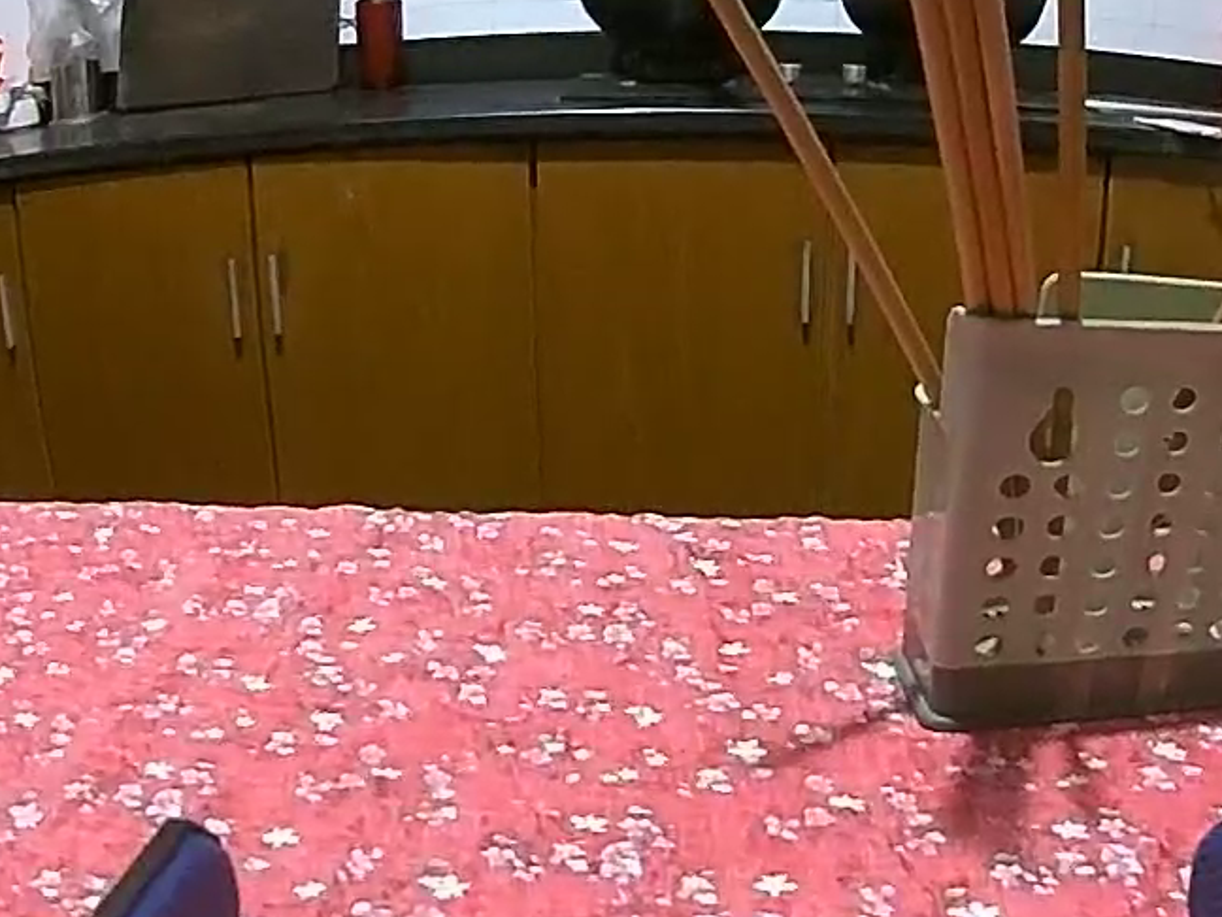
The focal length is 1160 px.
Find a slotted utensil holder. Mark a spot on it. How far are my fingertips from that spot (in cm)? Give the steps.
Where the fingertips would meet: at (715, 814), depth ≈ 13.1 cm
Slotted utensil holder: at (1104, 485), depth ≈ 35.9 cm
Ahead = object depth − fingertip depth = 35.9 − 13.1 = 22.8 cm
Right of the fingertips ≈ 12.4 cm
Down from the fingertips ≈ -4.3 cm
Straight-line distance = √(ahead² + right² + down²) = √(22.8² + 12.4² + (-4.3)²) = 26.3 cm
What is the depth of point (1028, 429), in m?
0.35
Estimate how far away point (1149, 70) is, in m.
1.94
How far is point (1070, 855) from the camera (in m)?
0.32
